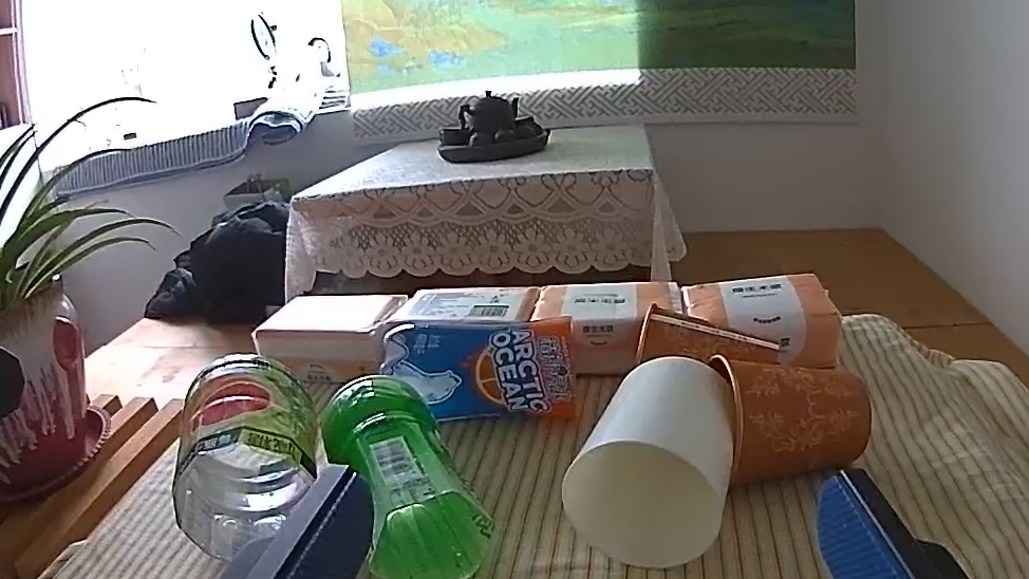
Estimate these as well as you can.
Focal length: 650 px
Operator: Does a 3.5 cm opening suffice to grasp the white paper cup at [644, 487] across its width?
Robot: No
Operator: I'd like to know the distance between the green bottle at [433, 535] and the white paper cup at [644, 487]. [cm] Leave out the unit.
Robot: 10
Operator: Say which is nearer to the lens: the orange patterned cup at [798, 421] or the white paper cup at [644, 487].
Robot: white paper cup
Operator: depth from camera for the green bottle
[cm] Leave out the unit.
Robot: 27
